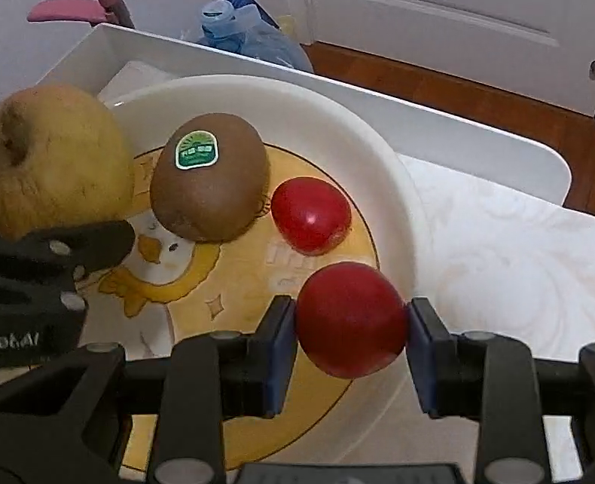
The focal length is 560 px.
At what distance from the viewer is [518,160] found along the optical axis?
22.6 cm

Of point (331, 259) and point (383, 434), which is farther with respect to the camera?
point (331, 259)

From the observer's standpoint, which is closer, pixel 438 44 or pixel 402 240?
pixel 402 240

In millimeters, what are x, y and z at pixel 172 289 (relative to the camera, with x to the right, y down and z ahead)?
(-54, 21, 238)

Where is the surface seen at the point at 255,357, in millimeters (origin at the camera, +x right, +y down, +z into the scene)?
(-8, 22, 103)

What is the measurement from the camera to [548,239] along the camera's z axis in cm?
22.8

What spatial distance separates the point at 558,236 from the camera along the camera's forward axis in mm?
227

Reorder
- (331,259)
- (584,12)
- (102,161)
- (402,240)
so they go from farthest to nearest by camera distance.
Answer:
(584,12) > (331,259) > (402,240) > (102,161)

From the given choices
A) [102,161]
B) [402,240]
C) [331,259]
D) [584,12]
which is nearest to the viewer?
[102,161]

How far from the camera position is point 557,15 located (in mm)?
1003

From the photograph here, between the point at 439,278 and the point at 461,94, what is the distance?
1.153 meters

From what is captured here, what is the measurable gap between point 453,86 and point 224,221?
3.906 ft

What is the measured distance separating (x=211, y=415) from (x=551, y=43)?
1223 millimetres

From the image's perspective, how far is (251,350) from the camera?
4.16 inches

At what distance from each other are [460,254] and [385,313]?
0.364ft

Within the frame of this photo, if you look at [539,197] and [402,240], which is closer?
[402,240]

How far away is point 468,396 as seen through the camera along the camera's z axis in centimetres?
9.6

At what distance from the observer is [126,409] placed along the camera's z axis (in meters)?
0.091

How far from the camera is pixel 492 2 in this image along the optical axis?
106.2 centimetres

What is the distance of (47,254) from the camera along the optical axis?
154mm

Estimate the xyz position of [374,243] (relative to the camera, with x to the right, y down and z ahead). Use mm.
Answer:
(32, 1, 231)

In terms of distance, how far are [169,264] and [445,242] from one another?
0.121 metres

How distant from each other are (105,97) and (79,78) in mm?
20
